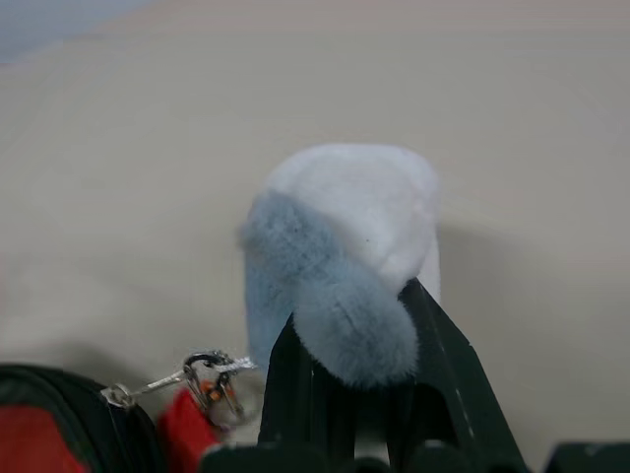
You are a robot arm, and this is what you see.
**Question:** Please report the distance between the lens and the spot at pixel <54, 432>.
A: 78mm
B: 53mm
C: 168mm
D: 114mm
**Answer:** D

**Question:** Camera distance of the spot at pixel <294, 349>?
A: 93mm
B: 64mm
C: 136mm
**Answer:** B

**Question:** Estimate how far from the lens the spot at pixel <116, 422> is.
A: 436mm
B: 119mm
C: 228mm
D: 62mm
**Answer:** B

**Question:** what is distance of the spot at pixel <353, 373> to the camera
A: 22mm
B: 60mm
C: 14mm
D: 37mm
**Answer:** B

